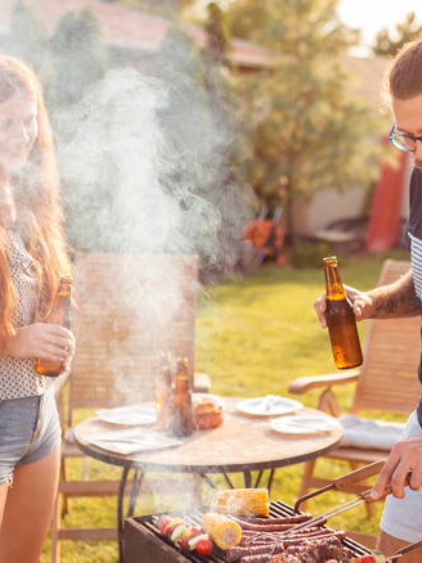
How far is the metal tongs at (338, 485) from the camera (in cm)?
224.3
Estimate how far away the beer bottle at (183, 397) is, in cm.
372.1
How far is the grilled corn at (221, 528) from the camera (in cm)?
246.5
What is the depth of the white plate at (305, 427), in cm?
381.4
